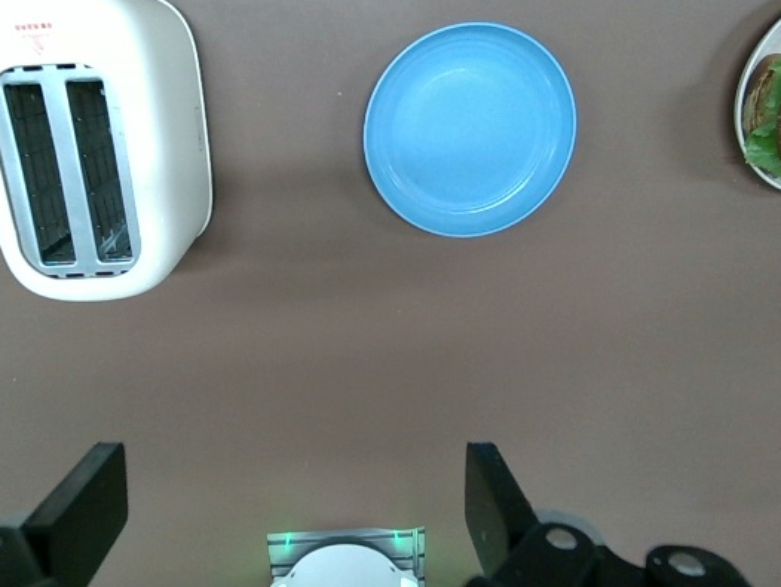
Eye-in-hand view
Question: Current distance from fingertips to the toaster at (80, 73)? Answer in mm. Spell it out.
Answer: three hundred fifteen millimetres

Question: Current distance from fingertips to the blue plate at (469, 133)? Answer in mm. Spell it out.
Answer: four hundred forty-three millimetres

